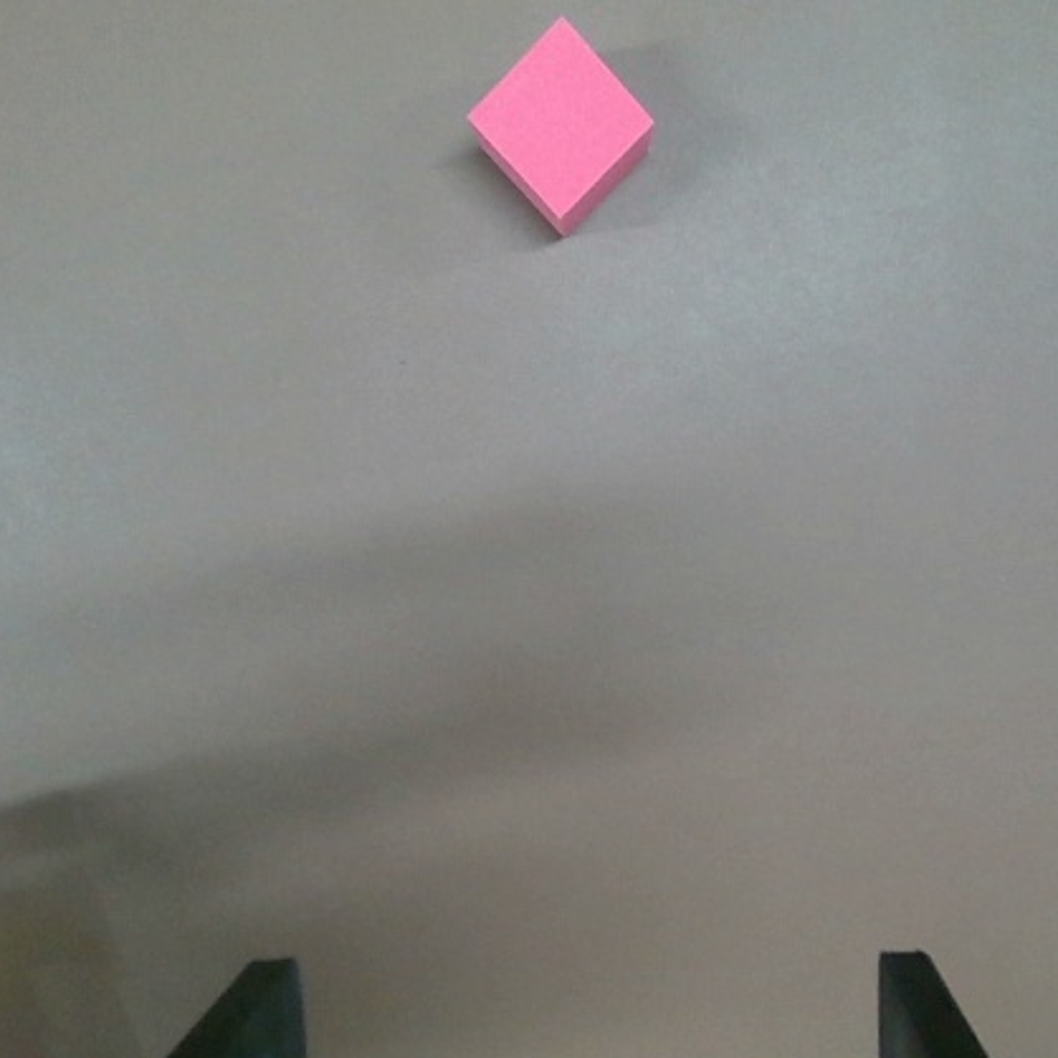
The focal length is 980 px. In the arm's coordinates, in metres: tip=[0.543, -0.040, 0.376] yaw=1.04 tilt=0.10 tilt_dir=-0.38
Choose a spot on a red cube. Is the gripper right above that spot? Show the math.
Red cube: at (565, 122)
Going straight down, the gripper lands at: (621, 570)
Error right in the picture: about -0.019 m
Error up in the picture: about 0.210 m
Picture right, in the arm's axes = (cos(yaw), sin(yaw)) = (cos(1.04), sin(1.04)) = (0.506, 0.862)
Picture up, in the arm's axes = (-sin(yaw), cos(yaw)) = (-0.862, 0.506)
Move = error right * picture right + error up * picture up = -0.019 * (0.506, 0.862) + 0.210 * (-0.862, 0.506) = (-0.191, 0.090) m
Goal = tip + move = (0.543, -0.040) + (-0.191, 0.090) = (0.352, 0.050) m
Length of the move = sqrt((-0.191)^2 + 0.090^2) = 0.211 m
Lined up (within 0.02 m)? 0.211 >= 0.02, so no
